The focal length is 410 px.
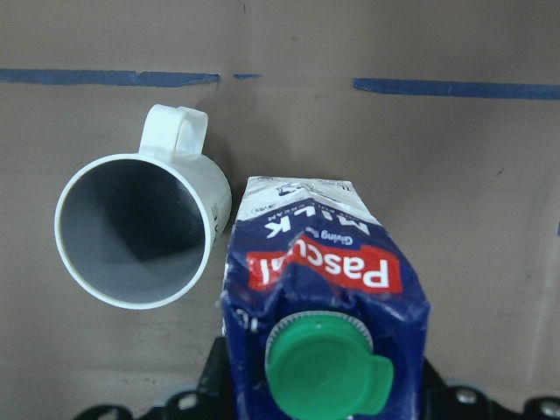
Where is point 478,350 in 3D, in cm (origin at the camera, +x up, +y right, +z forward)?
(-11.3, 15.8, 32.6)

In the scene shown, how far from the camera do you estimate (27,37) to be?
0.279 meters

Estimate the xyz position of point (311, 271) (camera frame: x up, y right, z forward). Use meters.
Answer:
(-0.020, 0.010, 0.134)

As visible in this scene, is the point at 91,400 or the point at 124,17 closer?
the point at 124,17

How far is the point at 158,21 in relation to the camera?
0.901ft

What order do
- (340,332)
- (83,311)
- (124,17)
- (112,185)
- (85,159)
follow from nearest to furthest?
(340,332)
(112,185)
(124,17)
(85,159)
(83,311)

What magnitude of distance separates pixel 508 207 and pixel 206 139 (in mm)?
227

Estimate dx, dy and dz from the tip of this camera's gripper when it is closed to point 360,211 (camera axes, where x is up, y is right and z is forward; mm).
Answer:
(57, 25, 30)

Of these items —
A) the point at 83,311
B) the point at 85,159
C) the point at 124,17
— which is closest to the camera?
the point at 124,17

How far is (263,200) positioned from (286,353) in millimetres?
100

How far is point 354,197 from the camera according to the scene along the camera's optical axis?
0.228m

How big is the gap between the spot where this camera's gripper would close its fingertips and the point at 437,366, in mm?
216

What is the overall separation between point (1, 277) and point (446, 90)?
36.5 centimetres

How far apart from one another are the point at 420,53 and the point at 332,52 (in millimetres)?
59

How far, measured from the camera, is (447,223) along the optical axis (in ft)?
0.992

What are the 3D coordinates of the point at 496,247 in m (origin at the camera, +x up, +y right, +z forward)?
(-0.028, 0.161, 0.306)

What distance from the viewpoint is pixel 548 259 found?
0.307 meters

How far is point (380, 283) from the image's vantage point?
0.435 feet

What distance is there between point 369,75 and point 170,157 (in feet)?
0.497

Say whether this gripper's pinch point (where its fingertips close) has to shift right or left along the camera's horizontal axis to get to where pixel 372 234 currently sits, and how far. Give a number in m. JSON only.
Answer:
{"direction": "right", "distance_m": 0.024}

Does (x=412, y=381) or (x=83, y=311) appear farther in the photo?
(x=83, y=311)

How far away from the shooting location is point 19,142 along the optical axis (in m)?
0.295

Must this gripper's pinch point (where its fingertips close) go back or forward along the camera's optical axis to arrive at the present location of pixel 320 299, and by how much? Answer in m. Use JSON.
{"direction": "back", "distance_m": 0.035}

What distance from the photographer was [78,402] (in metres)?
0.347

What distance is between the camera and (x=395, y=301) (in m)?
0.127

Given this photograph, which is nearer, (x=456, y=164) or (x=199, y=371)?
(x=456, y=164)

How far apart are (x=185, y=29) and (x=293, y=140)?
10.5 cm
